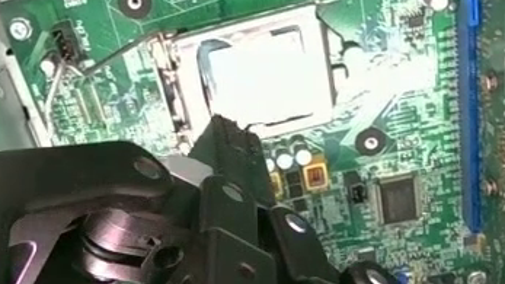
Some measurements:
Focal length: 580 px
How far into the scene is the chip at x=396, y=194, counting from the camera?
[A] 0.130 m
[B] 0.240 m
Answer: B
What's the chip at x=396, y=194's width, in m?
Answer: 0.016 m.
